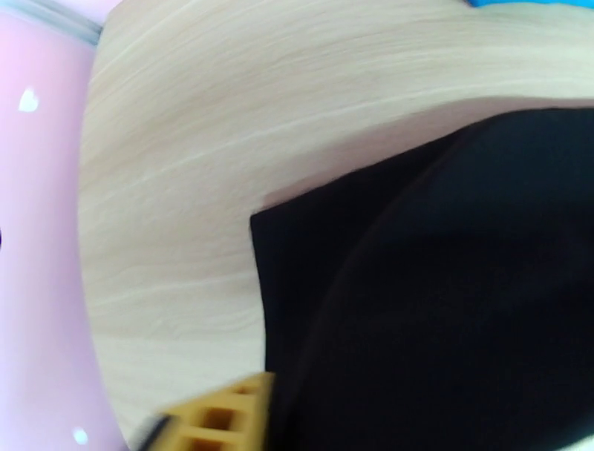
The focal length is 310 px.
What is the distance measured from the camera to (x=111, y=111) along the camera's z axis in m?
0.27

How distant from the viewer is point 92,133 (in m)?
0.28

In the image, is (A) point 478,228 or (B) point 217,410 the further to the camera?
(A) point 478,228

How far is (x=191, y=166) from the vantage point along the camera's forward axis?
8.81 inches

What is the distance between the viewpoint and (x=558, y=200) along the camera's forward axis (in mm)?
123

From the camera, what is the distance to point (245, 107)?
0.21m

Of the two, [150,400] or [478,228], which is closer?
[478,228]

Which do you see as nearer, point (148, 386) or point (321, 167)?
point (321, 167)

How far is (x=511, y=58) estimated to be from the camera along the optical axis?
0.14m

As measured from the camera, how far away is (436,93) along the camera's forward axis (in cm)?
16.5

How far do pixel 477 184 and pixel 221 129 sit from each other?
0.574 ft

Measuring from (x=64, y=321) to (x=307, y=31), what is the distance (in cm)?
41.1

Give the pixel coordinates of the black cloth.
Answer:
[445,297]

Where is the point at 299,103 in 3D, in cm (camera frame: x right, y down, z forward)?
(-0.1, -8.5, 19.5)

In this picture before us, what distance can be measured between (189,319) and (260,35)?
0.753ft

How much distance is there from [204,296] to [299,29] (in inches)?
8.35

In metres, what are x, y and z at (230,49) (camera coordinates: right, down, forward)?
(-0.058, -0.150, 0.218)

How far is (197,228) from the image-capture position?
0.22m
